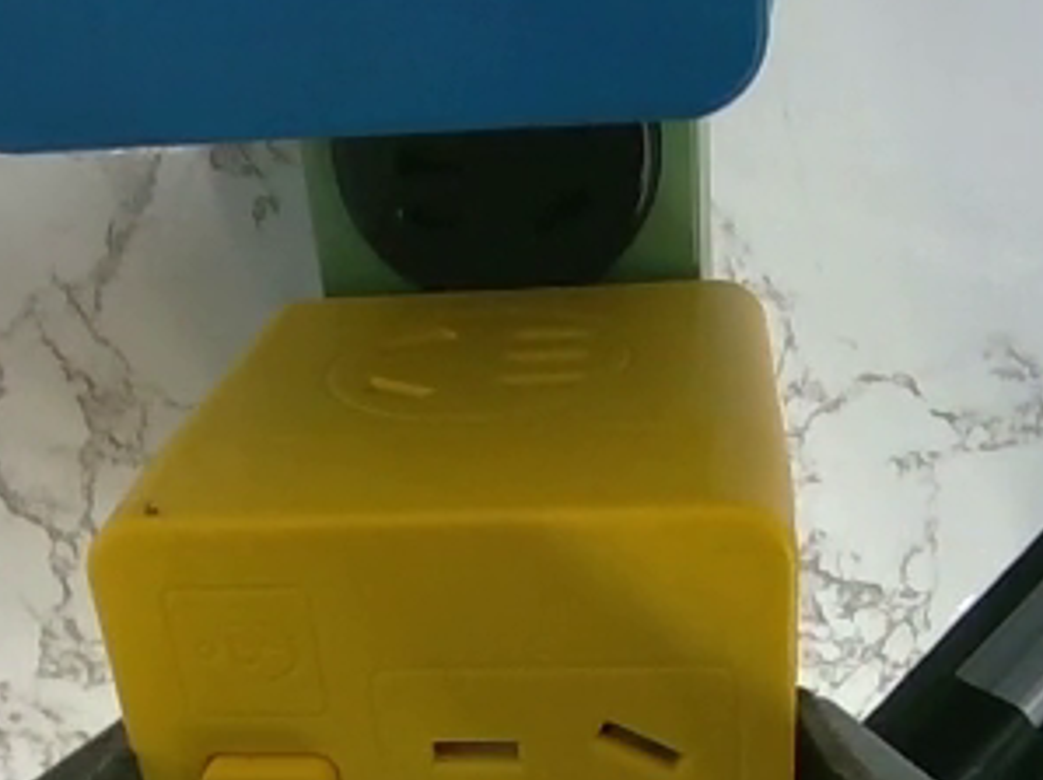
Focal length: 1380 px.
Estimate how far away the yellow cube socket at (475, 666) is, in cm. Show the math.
Physical size ≈ 5.8 cm
Edge pixels: (113, 666), (792, 666)
Size in the image = 792 − 113 = 679 px
Distance = focal length × physical size ÷ size in the image = 1380 × 5.8 ÷ 679 = 11.8 cm
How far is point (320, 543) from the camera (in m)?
0.112
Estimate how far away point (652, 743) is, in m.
0.118
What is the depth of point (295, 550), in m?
0.112
